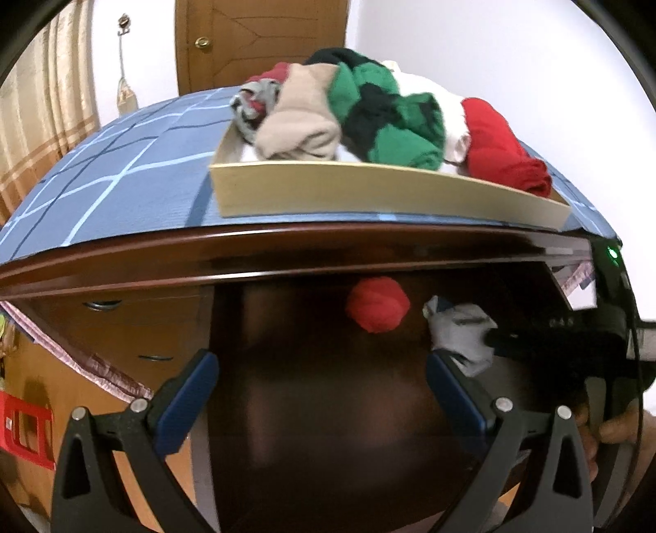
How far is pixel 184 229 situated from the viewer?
0.115 m

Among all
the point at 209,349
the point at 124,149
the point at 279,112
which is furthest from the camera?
the point at 124,149

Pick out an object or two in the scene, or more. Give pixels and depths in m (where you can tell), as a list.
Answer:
- red crate (24, 425)
- blue checked tablecloth (114, 184): 0.143 m
- wooden door (254, 37)
- cream tray (368, 193): 0.117 m
- rolled red underwear (377, 305)
- grey underwear (462, 330)

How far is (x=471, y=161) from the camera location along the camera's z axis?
0.155m

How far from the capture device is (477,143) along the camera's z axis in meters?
0.157

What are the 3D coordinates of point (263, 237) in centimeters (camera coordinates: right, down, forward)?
(-2.9, -2.1, 12.3)

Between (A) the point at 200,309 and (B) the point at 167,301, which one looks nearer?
(A) the point at 200,309

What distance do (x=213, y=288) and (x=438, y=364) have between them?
157mm

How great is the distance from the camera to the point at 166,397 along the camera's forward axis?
6.4cm

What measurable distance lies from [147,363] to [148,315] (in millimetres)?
193

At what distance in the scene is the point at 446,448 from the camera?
0.171m

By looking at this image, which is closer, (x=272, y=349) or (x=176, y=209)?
(x=176, y=209)

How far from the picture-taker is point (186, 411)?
69 millimetres

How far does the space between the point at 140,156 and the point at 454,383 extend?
292 millimetres

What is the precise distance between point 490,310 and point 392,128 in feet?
0.888

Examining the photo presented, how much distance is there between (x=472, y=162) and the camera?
154 mm

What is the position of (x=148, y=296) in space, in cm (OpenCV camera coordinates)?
(-17.5, 1.7, 21.1)

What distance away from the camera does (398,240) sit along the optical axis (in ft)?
0.467
